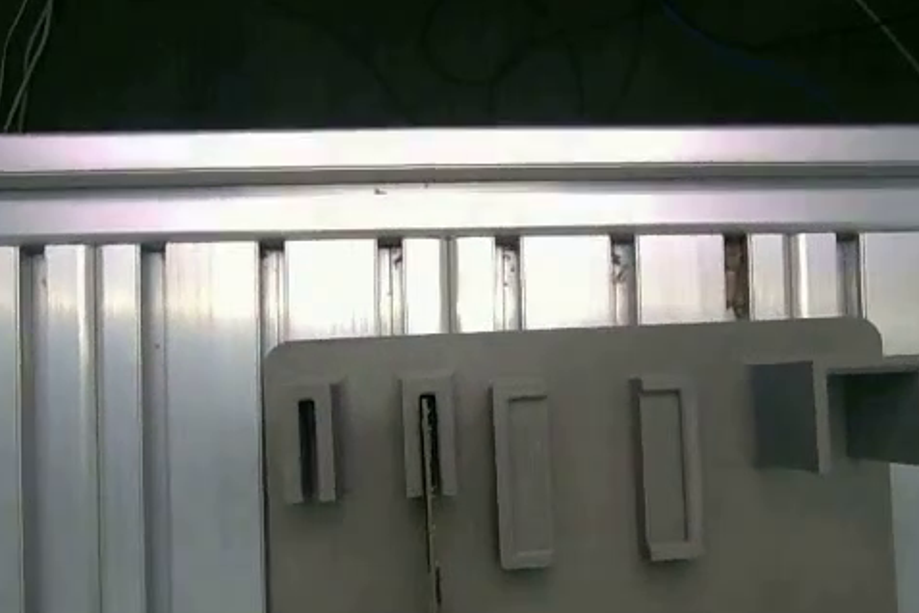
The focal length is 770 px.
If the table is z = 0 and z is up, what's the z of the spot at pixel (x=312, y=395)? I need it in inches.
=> ~1.2 inches.
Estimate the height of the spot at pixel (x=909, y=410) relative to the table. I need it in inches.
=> ~1.5 inches.
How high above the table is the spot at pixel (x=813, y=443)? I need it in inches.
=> ~1.7 inches.
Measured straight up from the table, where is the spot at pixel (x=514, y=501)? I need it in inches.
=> ~0.7 inches.
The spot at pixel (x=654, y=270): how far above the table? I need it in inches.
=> ~0.0 inches.
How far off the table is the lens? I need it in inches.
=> ~10.2 inches.
